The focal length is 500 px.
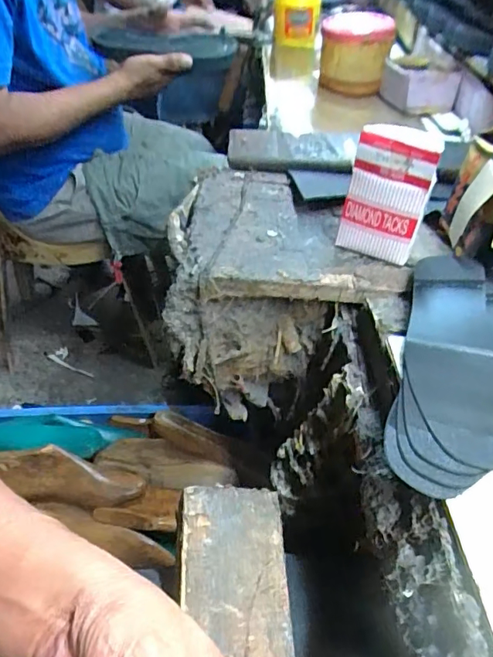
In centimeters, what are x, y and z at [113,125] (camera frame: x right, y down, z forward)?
(-22.6, -34.5, 87.4)

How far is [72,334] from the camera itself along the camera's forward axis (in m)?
1.387

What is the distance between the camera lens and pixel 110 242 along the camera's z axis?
978 millimetres

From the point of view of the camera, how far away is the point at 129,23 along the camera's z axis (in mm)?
926

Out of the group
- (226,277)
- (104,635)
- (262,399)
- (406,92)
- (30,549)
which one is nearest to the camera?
(104,635)

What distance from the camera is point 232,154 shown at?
2.146ft

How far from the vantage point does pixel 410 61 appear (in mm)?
815

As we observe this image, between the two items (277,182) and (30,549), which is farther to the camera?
(277,182)

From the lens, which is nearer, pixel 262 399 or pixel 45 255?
pixel 262 399

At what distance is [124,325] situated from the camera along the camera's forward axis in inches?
56.07

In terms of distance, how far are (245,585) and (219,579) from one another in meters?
0.021

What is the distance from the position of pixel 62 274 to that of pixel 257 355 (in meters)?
1.184

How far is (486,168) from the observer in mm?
459

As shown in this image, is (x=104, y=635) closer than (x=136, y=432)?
Yes

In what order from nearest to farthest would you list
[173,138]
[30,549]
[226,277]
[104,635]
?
[104,635], [30,549], [226,277], [173,138]

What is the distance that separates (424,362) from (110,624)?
269 millimetres

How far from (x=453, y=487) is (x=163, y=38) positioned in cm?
87.1

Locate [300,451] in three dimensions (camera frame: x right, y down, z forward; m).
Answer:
(0.053, 0.122, 0.489)

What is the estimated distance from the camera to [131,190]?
92.8 cm

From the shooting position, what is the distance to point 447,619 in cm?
26.7

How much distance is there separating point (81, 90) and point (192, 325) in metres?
0.558

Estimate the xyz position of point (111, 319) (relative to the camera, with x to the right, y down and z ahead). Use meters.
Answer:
(-0.389, -0.024, 1.463)

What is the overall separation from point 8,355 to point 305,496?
104.5 centimetres
